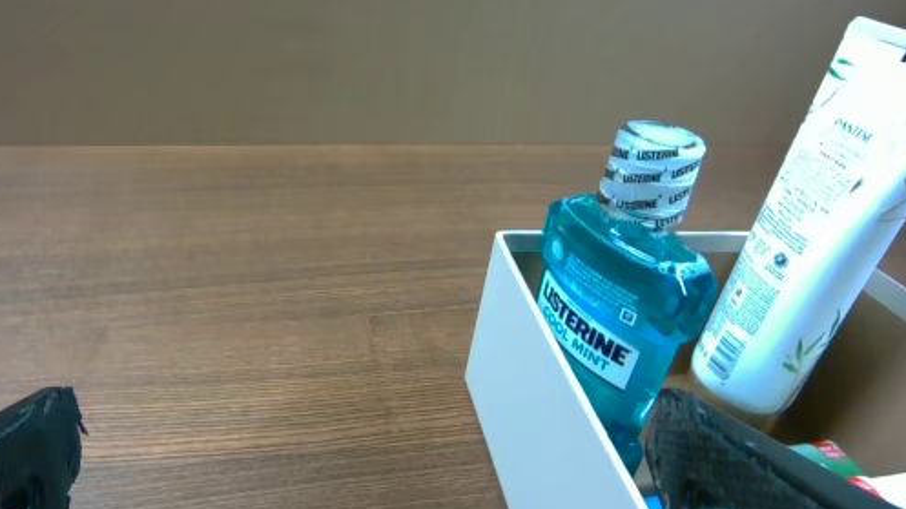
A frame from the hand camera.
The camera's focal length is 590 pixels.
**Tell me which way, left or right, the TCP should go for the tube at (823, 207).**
right

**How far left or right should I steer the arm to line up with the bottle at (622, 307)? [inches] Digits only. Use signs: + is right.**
+4

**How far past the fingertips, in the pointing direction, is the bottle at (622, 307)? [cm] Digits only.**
12

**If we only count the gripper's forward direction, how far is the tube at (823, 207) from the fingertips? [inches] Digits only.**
6

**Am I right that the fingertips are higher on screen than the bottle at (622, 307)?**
no

